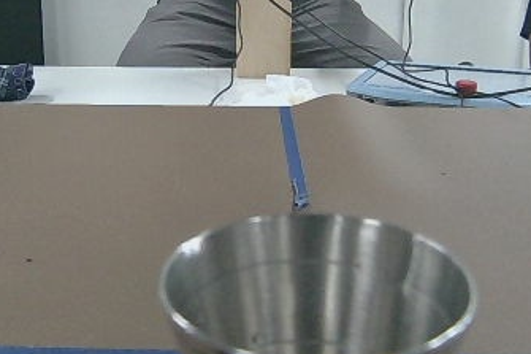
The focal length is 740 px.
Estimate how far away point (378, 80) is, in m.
1.134
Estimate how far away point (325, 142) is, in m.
0.577
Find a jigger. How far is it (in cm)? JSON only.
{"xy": [320, 326], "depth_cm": 23.0}
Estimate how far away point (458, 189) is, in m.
0.474
